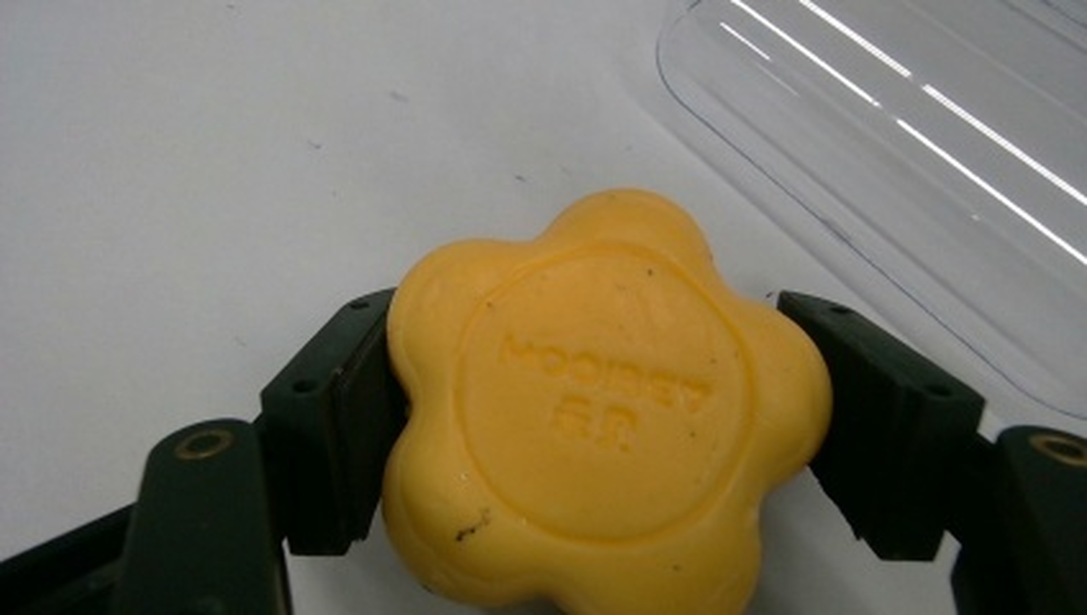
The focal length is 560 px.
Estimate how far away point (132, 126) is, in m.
0.128
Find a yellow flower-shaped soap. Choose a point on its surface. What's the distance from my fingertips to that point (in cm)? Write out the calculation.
Where the fingertips would meet: at (586, 339), depth: about 11.2 cm
Yellow flower-shaped soap: at (616, 390), depth: about 7.1 cm
Ahead = object depth - fingertip depth = 7.1 - 11.2 = -4.1 cm
Right of the fingertips: about 0.1 cm
Down from the fingertips: about 0.4 cm
Straight-line distance = sqrt(ahead^2 + right^2 + down^2) = sqrt((-4.1)^2 + 0.1^2 + 0.4^2) = 4.1 cm
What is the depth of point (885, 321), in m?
0.112
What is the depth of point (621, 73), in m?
0.134
